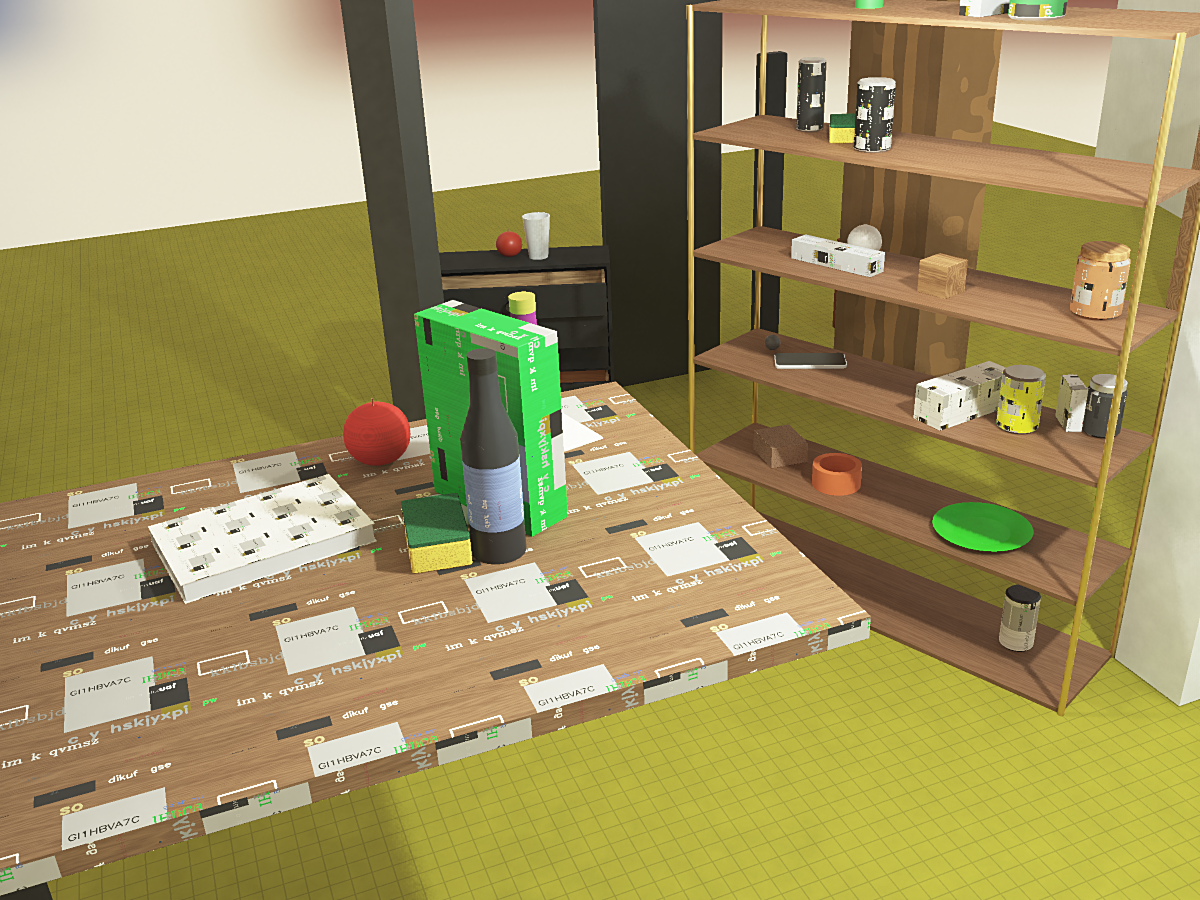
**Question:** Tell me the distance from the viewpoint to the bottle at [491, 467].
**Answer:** approx. 119 cm

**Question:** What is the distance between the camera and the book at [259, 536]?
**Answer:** approx. 127 cm

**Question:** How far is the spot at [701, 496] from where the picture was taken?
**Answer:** approx. 136 cm

